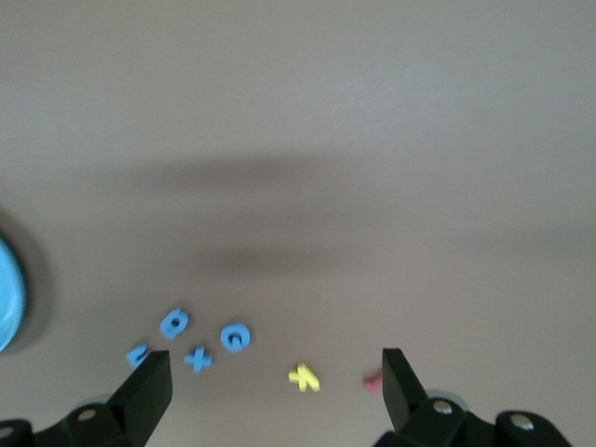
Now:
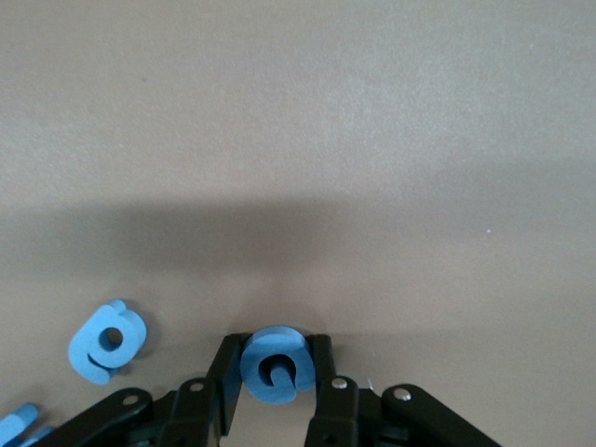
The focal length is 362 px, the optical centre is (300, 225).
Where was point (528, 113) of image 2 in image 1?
[332, 250]
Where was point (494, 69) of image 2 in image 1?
[318, 234]
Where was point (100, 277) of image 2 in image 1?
[171, 300]
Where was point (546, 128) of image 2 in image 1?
[338, 256]
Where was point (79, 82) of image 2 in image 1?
[165, 232]
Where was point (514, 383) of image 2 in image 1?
[330, 347]
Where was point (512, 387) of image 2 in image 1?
[329, 349]
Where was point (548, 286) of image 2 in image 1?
[341, 312]
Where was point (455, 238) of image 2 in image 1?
[305, 293]
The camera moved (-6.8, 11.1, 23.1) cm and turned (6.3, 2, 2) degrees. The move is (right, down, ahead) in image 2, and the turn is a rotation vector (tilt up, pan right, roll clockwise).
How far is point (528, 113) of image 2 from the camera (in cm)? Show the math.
Match in image 1: (332, 250)
Lens distortion: small
Corrected for the turn = (332, 250) rotated by (-6.3, -2, -2) degrees = (321, 289)
Shift in x = 321 - 528 = -207 px
Pixels from centre = 321 - 300 = 21 px
Depth = (focal length * move right - pixels from centre * move ahead) / shift = (362 * (-6.8) - 21 * 23.1) / (-207) = (-2461.6 - 485.1) / (-207) = -2946.7 / (-207) = 14.2 cm
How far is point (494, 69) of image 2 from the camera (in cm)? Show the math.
Match in image 1: (318, 234)
Lens distortion: small
Corrected for the turn = (318, 234) rotated by (-6.3, -2, -2) degrees = (306, 274)
Shift in y = 274 - 69 = 205 px
Pixels from centre = 274 - 225 = 49 px
Depth = (focal length * move down - pixels from centre * move ahead) / shift = (362 * 11.1 - 49 * 23.1) / 205 = (4018.2 - 1131.9) / 205 = 2886.3 / 205 = 14.1 cm
